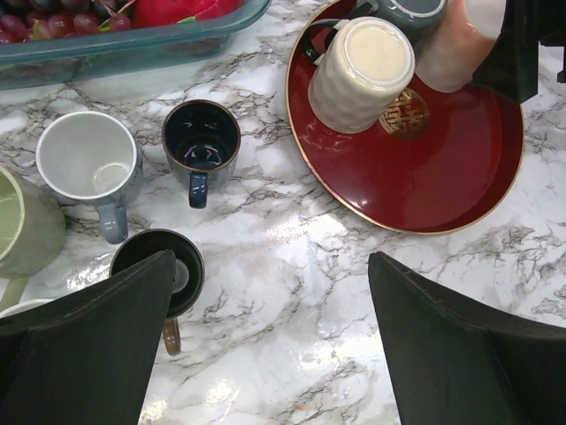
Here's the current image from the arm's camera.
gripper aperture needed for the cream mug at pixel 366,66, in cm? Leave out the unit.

10.5

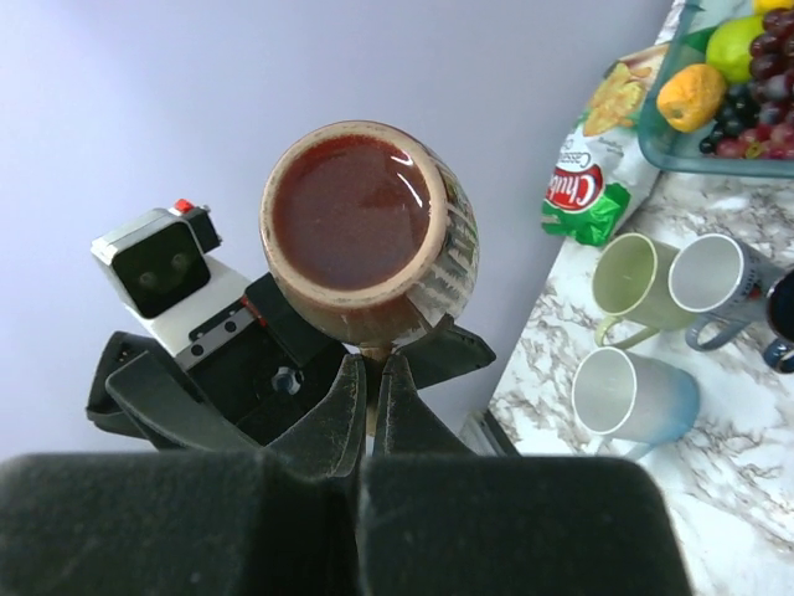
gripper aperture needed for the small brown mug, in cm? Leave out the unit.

4.4

